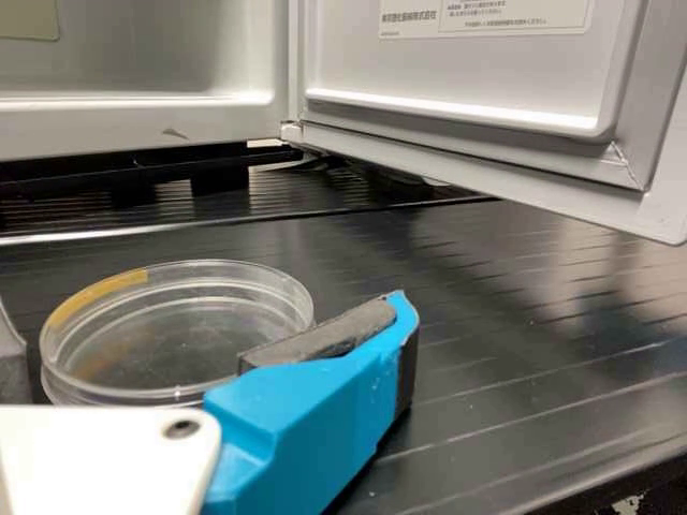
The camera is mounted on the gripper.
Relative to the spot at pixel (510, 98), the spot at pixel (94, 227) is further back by 59 millimetres.
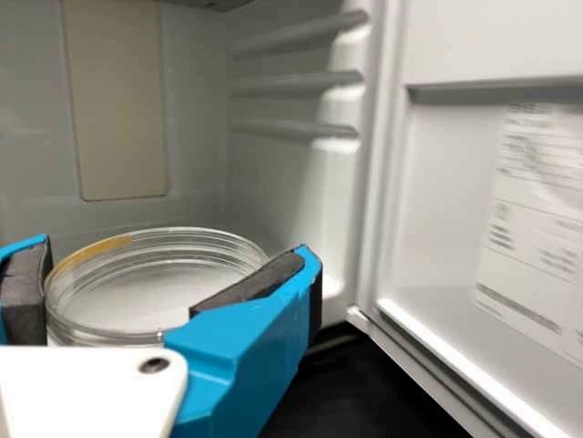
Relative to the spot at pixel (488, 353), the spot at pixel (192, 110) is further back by 301 millimetres.
